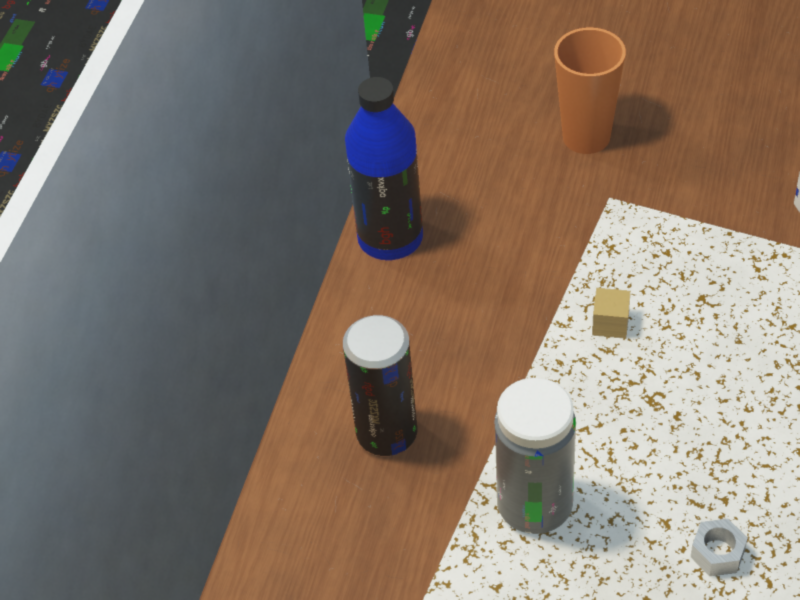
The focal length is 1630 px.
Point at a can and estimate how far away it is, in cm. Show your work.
Position in the image: (381, 385)
Edge pixels: (349, 390), (412, 382)
Apparent span = √((412 - 349)² + (390 - 382)²) = 64 px
True span ≈ 5.1 cm
Distance = focal length · true span / apparent span = 1630 · 5.1 / 64 = 129.9 cm
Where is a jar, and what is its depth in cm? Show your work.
Position in the image: (535, 455)
Edge pixels: (496, 456), (574, 456)
Apparent span = 574 - 496 = 78 px
True span ≈ 6.0 cm
Distance = focal length · true span / apparent span = 1630 · 6.0 / 78 = 125.4 cm
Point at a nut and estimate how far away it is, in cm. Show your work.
Position in the image: (725, 535)
Edge pixels: (708, 575), (728, 519)
Apparent span = √((728 - 708)² + (575 - 519)²) = 59 px
True span ≈ 4.8 cm
Distance = focal length · true span / apparent span = 1630 · 4.8 / 59 = 132.6 cm
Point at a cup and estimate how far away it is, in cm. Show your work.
Position in the image: (588, 91)
Edge pixels: (590, 28), (590, 153)
Apparent span = 153 - 28 = 125 px
True span ≈ 12.3 cm
Distance = focal length · true span / apparent span = 1630 · 12.3 / 125 = 160.4 cm
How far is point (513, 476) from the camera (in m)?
1.26
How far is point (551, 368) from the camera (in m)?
1.43
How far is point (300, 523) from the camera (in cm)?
134.7
